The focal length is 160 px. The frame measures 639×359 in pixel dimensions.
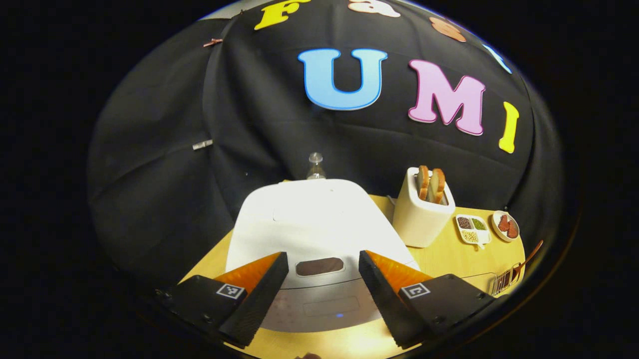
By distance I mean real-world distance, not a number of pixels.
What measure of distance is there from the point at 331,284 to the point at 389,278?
75 millimetres

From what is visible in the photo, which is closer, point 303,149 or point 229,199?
point 303,149

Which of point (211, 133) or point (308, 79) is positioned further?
point (211, 133)

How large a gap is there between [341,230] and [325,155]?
433 millimetres

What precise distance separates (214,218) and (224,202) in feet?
0.403

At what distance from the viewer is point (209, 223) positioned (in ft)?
2.284

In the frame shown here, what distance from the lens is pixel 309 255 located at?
17.2cm

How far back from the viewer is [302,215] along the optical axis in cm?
23.8

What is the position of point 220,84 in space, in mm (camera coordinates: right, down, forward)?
(-462, -523, 492)

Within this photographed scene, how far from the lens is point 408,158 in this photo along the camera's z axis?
0.515m

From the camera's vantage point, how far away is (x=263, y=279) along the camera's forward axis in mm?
88

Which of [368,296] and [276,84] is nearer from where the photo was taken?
[368,296]

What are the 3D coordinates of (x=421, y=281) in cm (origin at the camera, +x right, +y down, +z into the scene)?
(6.9, 7.6, 7.1)

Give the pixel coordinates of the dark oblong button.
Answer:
(319, 266)

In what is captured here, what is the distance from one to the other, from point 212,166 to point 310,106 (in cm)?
57.7

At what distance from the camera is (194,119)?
0.519 m

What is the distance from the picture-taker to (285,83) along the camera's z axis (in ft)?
1.604

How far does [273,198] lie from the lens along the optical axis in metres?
0.280
